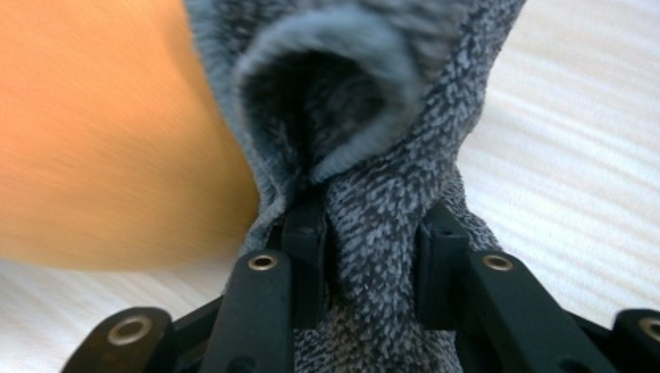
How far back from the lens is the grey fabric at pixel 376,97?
2.9 inches
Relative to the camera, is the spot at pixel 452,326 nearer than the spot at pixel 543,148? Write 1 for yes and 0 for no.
1
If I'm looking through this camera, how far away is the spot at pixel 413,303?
3.0 inches
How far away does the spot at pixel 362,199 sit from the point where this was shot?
3.0 inches
